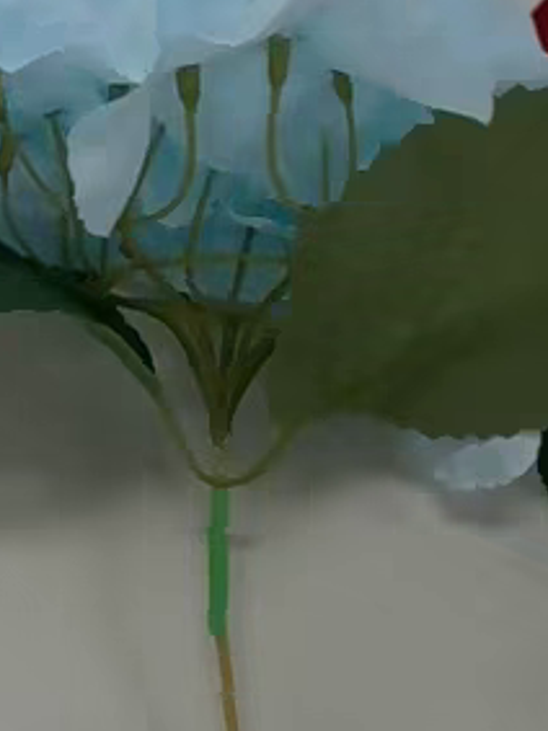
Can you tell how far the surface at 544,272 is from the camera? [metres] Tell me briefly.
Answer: Estimated at 0.209 meters.
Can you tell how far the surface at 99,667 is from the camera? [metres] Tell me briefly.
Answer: Estimated at 0.224 meters.
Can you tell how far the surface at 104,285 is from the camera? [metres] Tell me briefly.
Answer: Estimated at 0.218 meters.
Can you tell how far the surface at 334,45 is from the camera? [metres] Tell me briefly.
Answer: Estimated at 0.176 meters.
